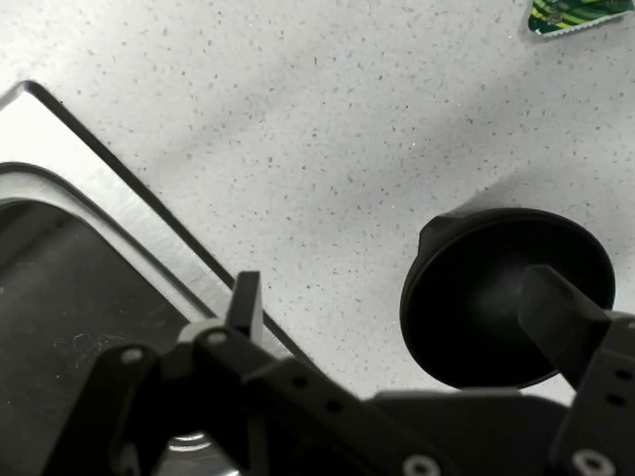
Taking 7 inches as the threshold, is the bowl at pixel (x=461, y=317) beyond it from the camera? True or false?
True.
Compared with pixel (x=340, y=274), is pixel (x=323, y=128) closer to the camera? True or false?
True.
what is distance of pixel (x=624, y=148) to the camera
Answer in inches. No need to be exact. Spell it out.
Twelve inches.
How far is the bowl at pixel (x=461, y=317) to pixel (x=624, y=148)? Answer in inches. No need to be exact. Spell it out.
Six inches.
I want to know how far pixel (x=323, y=128) is from pixel (x=340, y=274). Answer in inches. No need to be exact. Spell it out.
Four inches.
